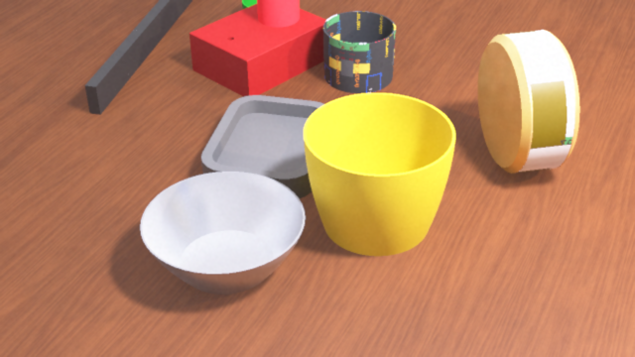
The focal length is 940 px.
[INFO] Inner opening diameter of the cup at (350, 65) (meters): 0.049 metres
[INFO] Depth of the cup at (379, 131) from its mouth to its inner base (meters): 0.060 metres
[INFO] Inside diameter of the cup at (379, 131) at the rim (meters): 0.080 metres
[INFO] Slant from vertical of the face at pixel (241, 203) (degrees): 32 degrees
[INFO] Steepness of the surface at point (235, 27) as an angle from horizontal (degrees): 0 degrees
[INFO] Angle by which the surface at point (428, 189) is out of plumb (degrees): 6 degrees
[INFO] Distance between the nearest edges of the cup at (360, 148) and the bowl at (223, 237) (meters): 0.010 metres
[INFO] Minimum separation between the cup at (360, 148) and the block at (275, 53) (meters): 0.123 metres
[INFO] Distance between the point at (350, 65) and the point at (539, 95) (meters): 0.164 metres
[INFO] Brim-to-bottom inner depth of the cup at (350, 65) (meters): 0.038 metres
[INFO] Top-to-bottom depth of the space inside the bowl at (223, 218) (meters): 0.029 metres
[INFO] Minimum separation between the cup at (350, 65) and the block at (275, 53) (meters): 0.008 metres
